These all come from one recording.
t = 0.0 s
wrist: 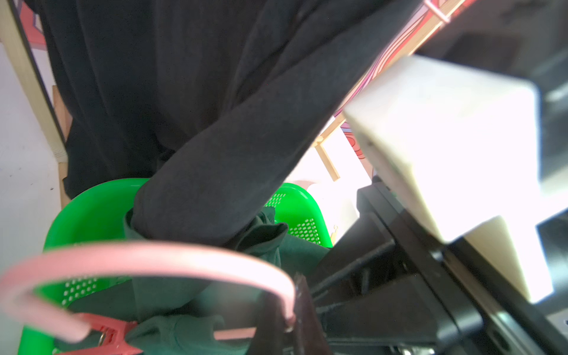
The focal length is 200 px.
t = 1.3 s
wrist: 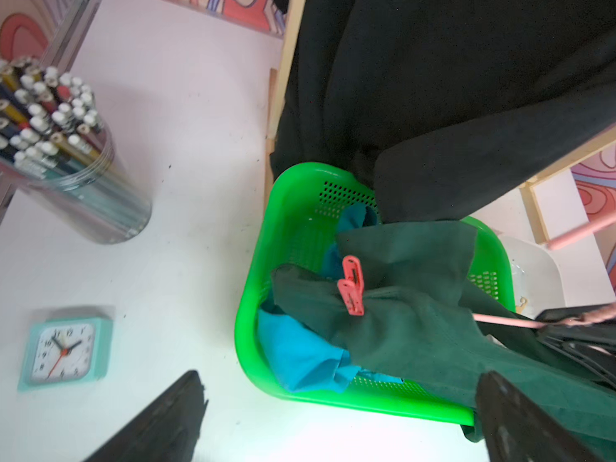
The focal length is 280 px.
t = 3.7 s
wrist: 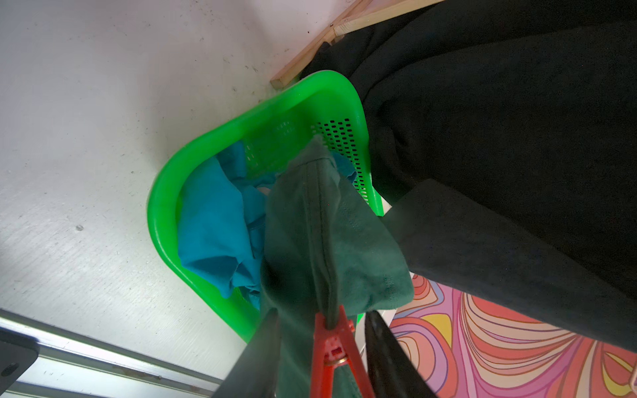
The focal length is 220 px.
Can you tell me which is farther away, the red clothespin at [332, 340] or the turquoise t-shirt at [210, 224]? It would be the turquoise t-shirt.
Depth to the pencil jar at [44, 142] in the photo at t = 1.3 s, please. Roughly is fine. The pencil jar at [44, 142] in the photo at t = 1.3 s sits about 22 cm away.
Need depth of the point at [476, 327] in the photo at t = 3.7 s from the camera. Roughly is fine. The point at [476, 327] in the photo at t = 3.7 s sits about 73 cm away.
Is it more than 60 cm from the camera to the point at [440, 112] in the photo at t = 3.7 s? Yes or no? No
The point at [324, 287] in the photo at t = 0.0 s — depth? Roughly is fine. Looks like 11 cm.
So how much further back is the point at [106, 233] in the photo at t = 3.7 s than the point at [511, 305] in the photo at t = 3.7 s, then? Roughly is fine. It's 5 cm farther away.
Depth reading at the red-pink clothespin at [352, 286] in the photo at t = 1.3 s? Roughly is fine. 20 cm, roughly.
